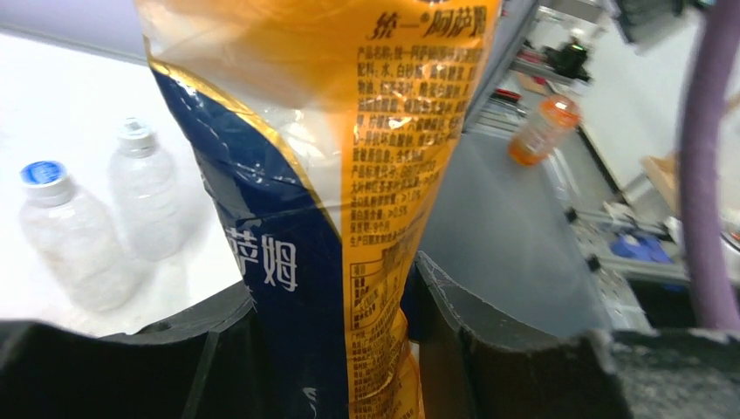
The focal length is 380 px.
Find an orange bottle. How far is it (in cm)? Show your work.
Position in the image: (556, 118)
Endpoints: (530, 117), (558, 144)
Apparent size = √((558 - 530)² + (144 - 117)²) = 39 px
Physical size ≈ 8.2 cm
Depth = focal length × physical size / apparent size = 380 × 8.2 / 39 = 79.9 cm
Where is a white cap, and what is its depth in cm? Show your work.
Position in the image: (47, 182)
Endpoints: (41, 162), (55, 205)
Apparent size = √((55 - 41)² + (205 - 162)²) = 45 px
Physical size ≈ 3.5 cm
Depth = focal length × physical size / apparent size = 380 × 3.5 / 45 = 29.6 cm
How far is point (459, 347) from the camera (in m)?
0.065
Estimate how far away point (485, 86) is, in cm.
80.9
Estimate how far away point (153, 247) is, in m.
0.464
